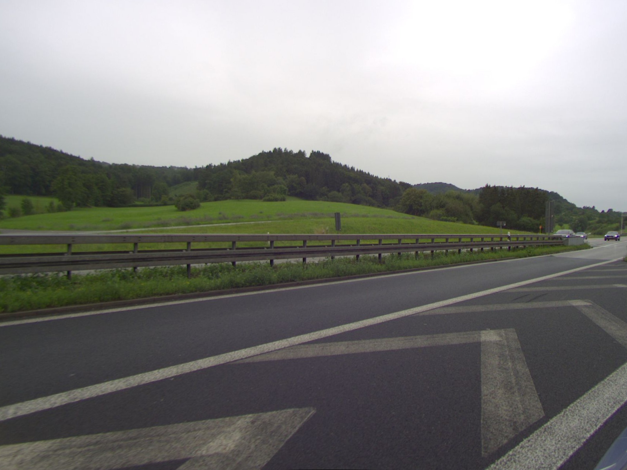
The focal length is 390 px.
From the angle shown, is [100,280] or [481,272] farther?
[481,272]

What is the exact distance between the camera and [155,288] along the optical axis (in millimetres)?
8728

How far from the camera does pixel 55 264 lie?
26.9 ft

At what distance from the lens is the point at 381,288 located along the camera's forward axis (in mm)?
9888

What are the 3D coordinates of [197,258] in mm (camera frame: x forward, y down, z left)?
(10158, 575, 2962)

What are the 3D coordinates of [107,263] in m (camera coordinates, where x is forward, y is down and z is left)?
(8.80, 0.59, 4.53)

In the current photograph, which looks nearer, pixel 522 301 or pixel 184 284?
pixel 522 301

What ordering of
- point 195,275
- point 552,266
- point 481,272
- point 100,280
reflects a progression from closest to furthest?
point 100,280
point 195,275
point 481,272
point 552,266

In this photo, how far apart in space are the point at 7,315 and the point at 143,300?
218 cm

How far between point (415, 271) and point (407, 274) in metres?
0.87

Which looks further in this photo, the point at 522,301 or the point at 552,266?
the point at 552,266

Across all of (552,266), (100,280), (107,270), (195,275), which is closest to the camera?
(100,280)

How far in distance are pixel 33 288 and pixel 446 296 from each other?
838 cm

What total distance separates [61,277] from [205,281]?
3.17 meters

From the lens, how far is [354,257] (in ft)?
52.9

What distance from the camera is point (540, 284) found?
10.6 meters

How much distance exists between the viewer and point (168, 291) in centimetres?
882

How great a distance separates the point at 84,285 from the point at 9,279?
5.37 ft

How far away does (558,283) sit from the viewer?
433 inches

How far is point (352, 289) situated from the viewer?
9748mm

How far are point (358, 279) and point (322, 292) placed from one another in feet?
9.11

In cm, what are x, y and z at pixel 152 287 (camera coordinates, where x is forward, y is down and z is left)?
(870, 110, 352)

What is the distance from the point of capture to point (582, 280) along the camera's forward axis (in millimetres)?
11553
